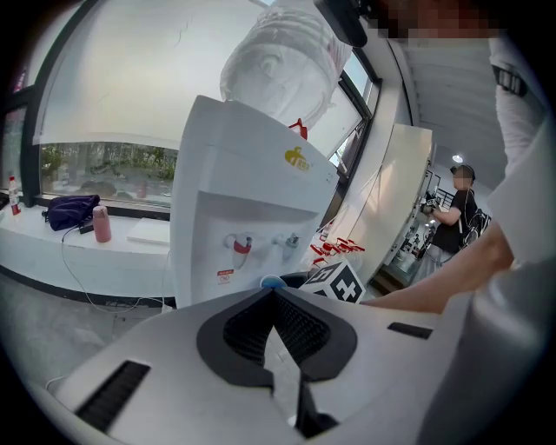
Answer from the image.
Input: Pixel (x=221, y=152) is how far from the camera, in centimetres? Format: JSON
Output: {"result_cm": 11.8}
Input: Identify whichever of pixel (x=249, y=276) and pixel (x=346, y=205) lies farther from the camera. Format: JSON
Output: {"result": "pixel (x=346, y=205)"}
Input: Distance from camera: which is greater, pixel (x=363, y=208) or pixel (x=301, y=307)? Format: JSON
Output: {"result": "pixel (x=363, y=208)"}
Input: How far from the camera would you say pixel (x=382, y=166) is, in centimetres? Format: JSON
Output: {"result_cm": 103.2}
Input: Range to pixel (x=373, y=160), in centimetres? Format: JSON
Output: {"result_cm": 109.7}
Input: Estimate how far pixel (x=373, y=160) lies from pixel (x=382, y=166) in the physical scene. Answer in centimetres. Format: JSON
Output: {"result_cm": 11.8}
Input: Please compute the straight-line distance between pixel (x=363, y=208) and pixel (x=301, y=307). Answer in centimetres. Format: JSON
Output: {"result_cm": 140.9}
